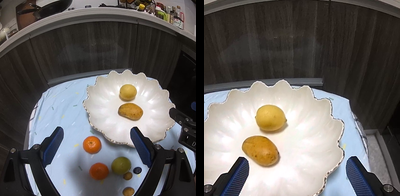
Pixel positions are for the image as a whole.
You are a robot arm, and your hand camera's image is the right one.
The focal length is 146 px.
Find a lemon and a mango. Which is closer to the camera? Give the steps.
Lemon: at (270, 117), depth ≈ 28.2 cm
Mango: at (260, 150), depth ≈ 24.2 cm
Comparison: 24.2 < 28.2
Closer to the camera: mango
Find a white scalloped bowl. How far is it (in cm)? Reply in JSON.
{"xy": [219, 135], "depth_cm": 28.8}
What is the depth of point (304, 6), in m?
0.363
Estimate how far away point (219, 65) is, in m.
0.500
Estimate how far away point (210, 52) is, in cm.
45.4
